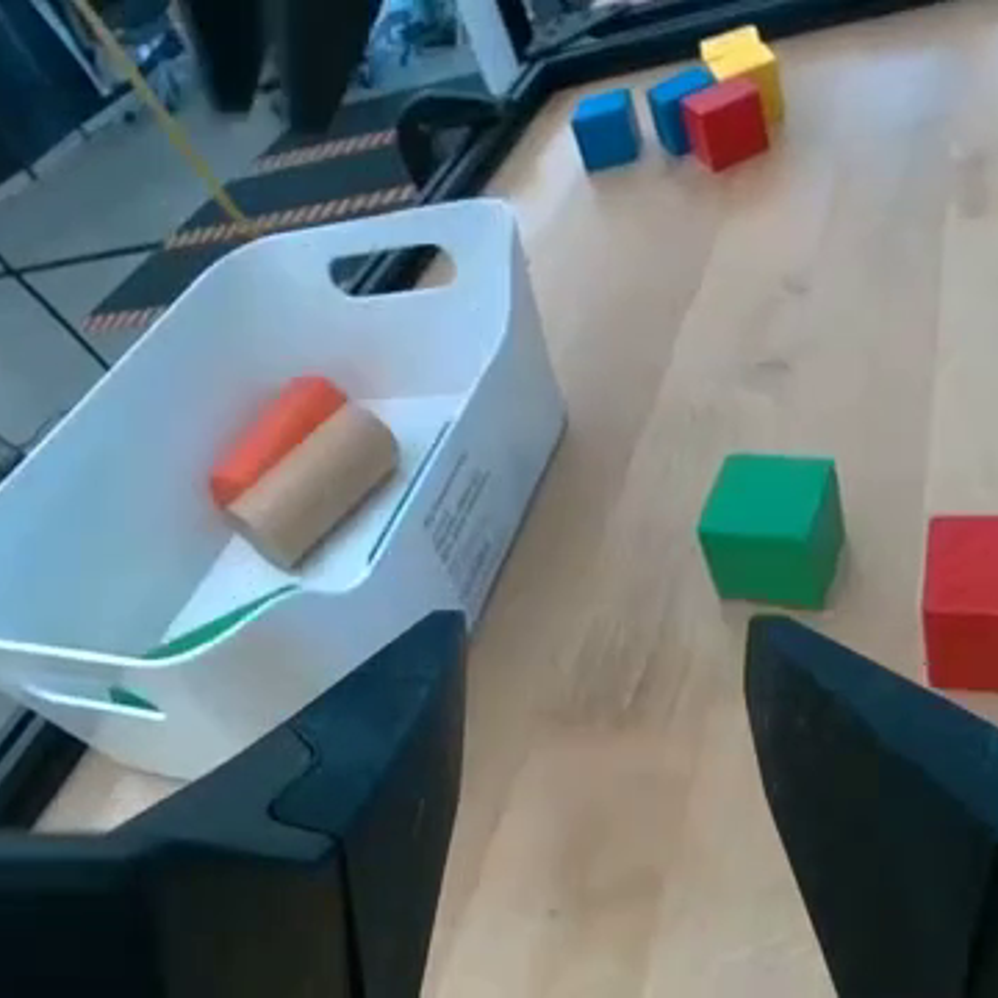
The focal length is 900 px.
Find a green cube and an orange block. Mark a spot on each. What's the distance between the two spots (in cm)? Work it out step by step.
Green cube: at (774, 511), depth ≈ 23.3 cm
Orange block: at (311, 397), depth ≈ 35.5 cm
Difference across the image ≈ 15.6 cm
Depth difference = 35.5 - 23.3 = 12.2 cm
Distance = √(difference across the image² + depth difference²) = √(15.6² + 12.2²) = 19.8 cm
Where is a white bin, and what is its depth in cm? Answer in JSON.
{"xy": [95, 564], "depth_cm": 30.4}
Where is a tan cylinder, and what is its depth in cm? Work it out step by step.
Position in the image: (336, 467)
Opposite edges: (252, 544), (381, 422)
Size in pixels = √((381 - 252)² + (544 - 422)²) = 178 px
Actual size ≈ 6.6 cm
Depth = focal length · actual size / size in pixels = 900 · 6.6 / 178 = 33.4 cm
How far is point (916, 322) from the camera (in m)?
0.313
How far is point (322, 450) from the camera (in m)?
0.326
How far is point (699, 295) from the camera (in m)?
0.371
